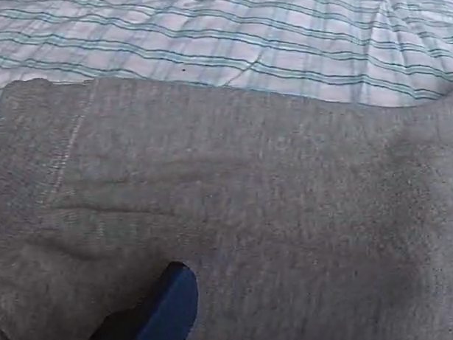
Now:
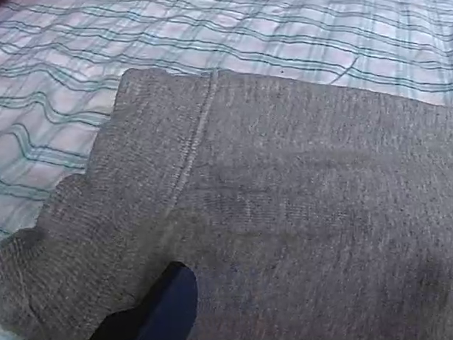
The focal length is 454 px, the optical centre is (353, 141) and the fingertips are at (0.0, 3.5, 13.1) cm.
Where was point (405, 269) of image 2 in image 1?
[255, 295]
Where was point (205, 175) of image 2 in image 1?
[70, 192]
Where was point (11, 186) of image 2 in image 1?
out of view
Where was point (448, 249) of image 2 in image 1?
[307, 272]
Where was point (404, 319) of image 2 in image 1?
out of view
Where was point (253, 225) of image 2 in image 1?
[105, 246]
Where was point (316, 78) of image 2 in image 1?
[216, 76]
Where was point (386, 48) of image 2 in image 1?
[297, 39]
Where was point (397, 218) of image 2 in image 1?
[258, 235]
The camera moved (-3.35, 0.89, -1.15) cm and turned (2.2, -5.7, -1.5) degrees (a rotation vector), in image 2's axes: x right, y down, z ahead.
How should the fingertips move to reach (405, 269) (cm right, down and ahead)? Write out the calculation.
Match in image 1: (255, 295)
Lens distortion: noticeable, but triangulation still works here
Without the rotation = (255, 295) rotated by (-2.2, 5.7, 1.5) degrees = (296, 310)
Parallax in x = 296 − 405 = -109 px
Pixels from centre = 296 − 353 = -57 px
Depth = (focal length × move right − pixels from centre × move ahead) / parallax = (454 × (-3.35) − (-57) × (-1.15)) / (-109) = (-1520.9 − 65.55) / (-109) = -1586.45 / (-109) = 14.6 cm
Right of the camera ≈ 1.7 cm
Down from the camera ≈ 4.3 cm
From the fingertips = (right, down, depth) − fingertips = (1.7, 4.3, 14.6) − (0.0, 3.5, 13.1) = (1.7, 0.8, 1.5) cm
If I closed now, would that point be between the fingertips? maybe
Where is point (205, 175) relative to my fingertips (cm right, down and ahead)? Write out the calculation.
Match in image 1: (70, 192)
Lens distortion: too large to triangulate
Depth ≈ 16.1 cm
Right of the camera ≈ -5.5 cm
Down from the camera ≈ 1.3 cm
From the fingertips = (right, down, depth) − fingertips = (-5.5, 1.3, 16.1) − (0.0, 3.5, 13.1) = (-5.5, -2.2, 3.0) cm
If I closed now, would that point be between the fingertips? no
